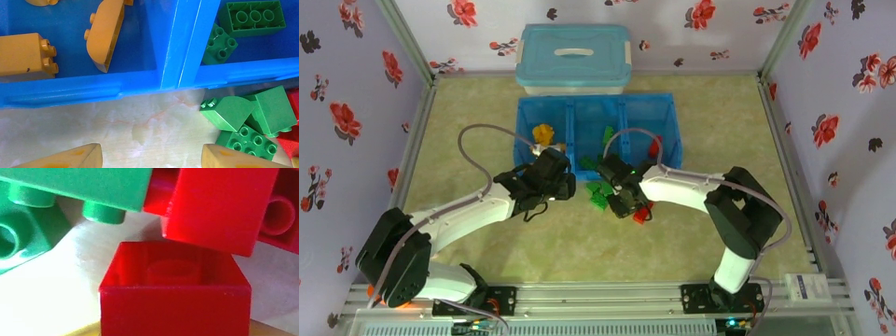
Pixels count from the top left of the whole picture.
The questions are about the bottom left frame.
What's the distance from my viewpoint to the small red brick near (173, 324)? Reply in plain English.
Estimated at 61 millimeters.
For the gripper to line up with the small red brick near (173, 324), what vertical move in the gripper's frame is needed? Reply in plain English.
Nudge it 26 millimeters up.
